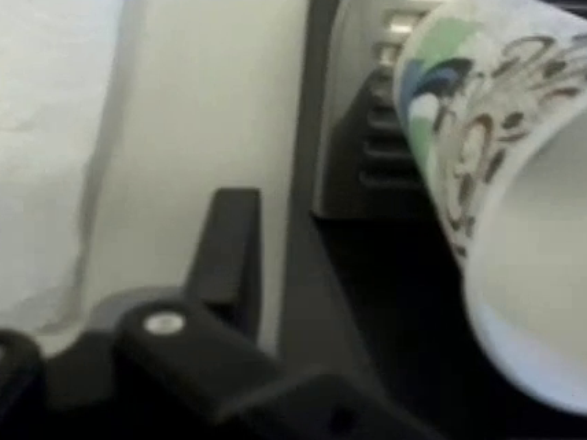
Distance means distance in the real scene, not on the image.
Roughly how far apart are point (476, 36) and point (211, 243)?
15.1 centimetres

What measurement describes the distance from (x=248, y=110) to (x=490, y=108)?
13.7cm

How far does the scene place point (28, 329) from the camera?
372 millimetres

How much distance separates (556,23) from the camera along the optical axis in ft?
0.832

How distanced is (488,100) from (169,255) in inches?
6.81

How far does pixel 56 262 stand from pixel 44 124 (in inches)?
2.10

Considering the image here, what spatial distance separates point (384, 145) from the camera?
1.063 ft

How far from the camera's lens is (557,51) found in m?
0.232

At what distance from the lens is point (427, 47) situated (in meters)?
0.289

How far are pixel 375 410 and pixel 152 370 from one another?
0.088 feet

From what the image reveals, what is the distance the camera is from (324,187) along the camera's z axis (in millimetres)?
330

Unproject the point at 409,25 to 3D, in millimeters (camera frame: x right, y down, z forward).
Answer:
(36, -61, 306)

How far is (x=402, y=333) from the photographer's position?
280mm

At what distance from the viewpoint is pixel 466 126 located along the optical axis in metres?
0.238

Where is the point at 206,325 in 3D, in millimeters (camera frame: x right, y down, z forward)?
(-10, 12, 117)

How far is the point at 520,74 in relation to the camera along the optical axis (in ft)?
0.762

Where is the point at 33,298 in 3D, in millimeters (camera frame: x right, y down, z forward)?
(-92, 27, 366)
